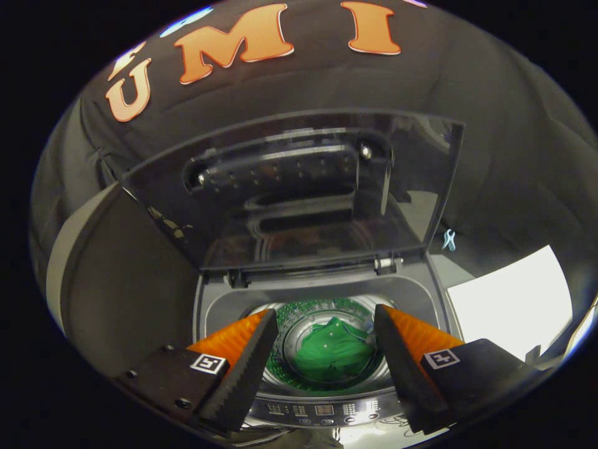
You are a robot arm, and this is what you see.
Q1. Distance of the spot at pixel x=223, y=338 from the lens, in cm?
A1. I'd estimate 10 centimetres.

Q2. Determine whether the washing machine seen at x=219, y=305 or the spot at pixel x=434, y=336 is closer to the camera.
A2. The spot at pixel x=434, y=336 is closer to the camera.

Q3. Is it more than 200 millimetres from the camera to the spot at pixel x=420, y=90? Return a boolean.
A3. true

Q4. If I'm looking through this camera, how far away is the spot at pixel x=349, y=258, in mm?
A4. It's about 285 millimetres away.

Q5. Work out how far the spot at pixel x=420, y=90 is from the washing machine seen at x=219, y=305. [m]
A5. The distance is about 0.87 metres.

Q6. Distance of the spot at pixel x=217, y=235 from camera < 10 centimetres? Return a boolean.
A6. false

